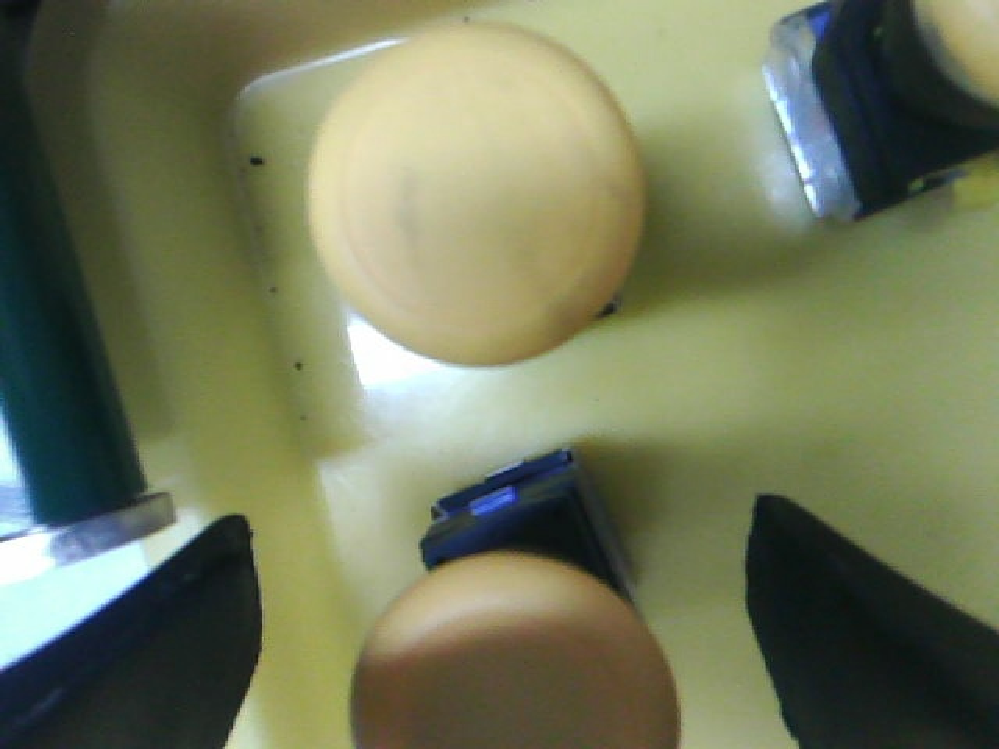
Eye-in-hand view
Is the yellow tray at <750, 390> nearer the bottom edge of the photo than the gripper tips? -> No.
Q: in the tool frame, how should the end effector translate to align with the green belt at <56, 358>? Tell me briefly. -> About 6.2 cm to the left and 3.4 cm up.
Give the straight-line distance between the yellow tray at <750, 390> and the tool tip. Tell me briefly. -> The gap is 6.7 cm.
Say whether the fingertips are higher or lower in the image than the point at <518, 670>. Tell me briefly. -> The fingertips are higher in the image.
